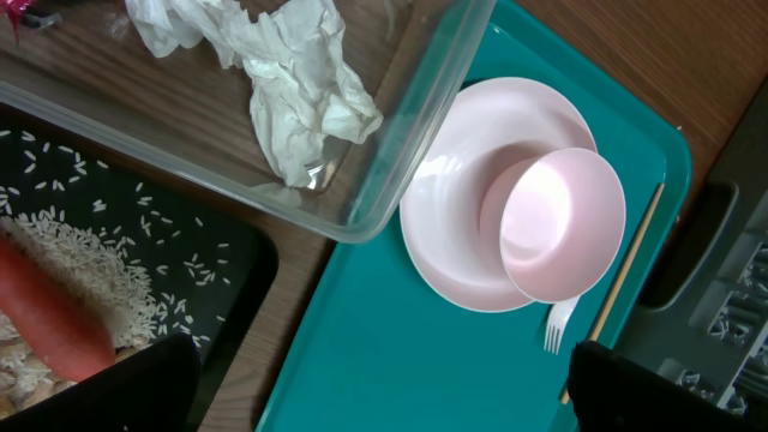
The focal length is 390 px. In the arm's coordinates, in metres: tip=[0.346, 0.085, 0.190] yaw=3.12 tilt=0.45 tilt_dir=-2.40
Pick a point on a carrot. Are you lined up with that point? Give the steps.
Carrot: pixel (65, 334)
Where the gripper would land: (293, 223)
Error right in the picture ≈ -0.135 m
Error up in the picture ≈ -0.056 m
Picture right, in the arm's axes = (cos(yaw), sin(yaw)) = (cos(3.12), sin(3.12)) = (-1.000, 0.022)
Picture up, in the arm's axes = (-sin(yaw), cos(yaw)) = (-0.022, -1.000)
Move = error right × picture right + error up × picture up = -0.135 × (-1.000, 0.022) + (-0.056) × (-0.022, -1.000) = (0.136, 0.053) m
Target = tip + move = (0.346, 0.085) + (0.136, 0.053) = (0.482, 0.138) m
Length of the move = √(0.136² + 0.053²) = 0.146 m
Lined up (within 0.02 m)? 0.146 ≥ 0.02, so no
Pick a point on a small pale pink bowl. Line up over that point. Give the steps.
Small pale pink bowl: pixel (553, 214)
Where the gripper would land: (293, 223)
Error right in the picture ≈ 0.224 m
Error up in the picture ≈ 0.001 m
Picture right, in the arm's axes = (cos(yaw), sin(yaw)) = (cos(3.12), sin(3.12)) = (-1.000, 0.022)
Picture up, in the arm's axes = (-sin(yaw), cos(yaw)) = (-0.022, -1.000)
Move = error right × picture right + error up × picture up = 0.224 × (-1.000, 0.022) + 0.001 × (-0.022, -1.000) = (-0.224, 0.004) m
Target = tip + move = (0.346, 0.085) + (-0.224, 0.004) = (0.122, 0.089) m
Length of the move = √((-0.224)² + 0.004²) = 0.224 m
Already lined up (within 0.02 m)? 0.224 ≥ 0.02, so no
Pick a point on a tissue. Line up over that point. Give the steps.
Tissue: pixel (313, 103)
Where the gripper would land: (293, 223)
Error right in the picture ≈ 0.013 m
Error up in the picture ≈ 0.082 m
Picture right, in the arm's axes = (cos(yaw), sin(yaw)) = (cos(3.12), sin(3.12)) = (-1.000, 0.022)
Picture up, in the arm's axes = (-sin(yaw), cos(yaw)) = (-0.022, -1.000)
Move = error right × picture right + error up × picture up = 0.013 × (-1.000, 0.022) + 0.082 × (-0.022, -1.000) = (-0.015, -0.082) m
Target = tip + move = (0.346, 0.085) + (-0.015, -0.082) = (0.331, 0.003) m
Length of the move = √((-0.015)² + (-0.082)²) = 0.083 m
Already lined up (within 0.02 m)? 0.083 ≥ 0.02, so no
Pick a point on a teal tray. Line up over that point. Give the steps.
Teal tray: pixel (403, 364)
Where the gripper would land: (293, 223)
Error right in the picture ≈ 0.088 m
Error up in the picture ≈ -0.124 m
Picture right, in the arm's axes = (cos(yaw), sin(yaw)) = (cos(3.12), sin(3.12)) = (-1.000, 0.022)
Picture up, in the arm's axes = (-sin(yaw), cos(yaw)) = (-0.022, -1.000)
Move = error right × picture right + error up × picture up = 0.088 × (-1.000, 0.022) + (-0.124) × (-0.022, -1.000) = (-0.085, 0.126) m
Target = tip + move = (0.346, 0.085) + (-0.085, 0.126) = (0.261, 0.211) m
Length of the move = √((-0.085)² + 0.126²) = 0.152 m
Already lined up (within 0.02 m)? 0.152 ≥ 0.02, so no
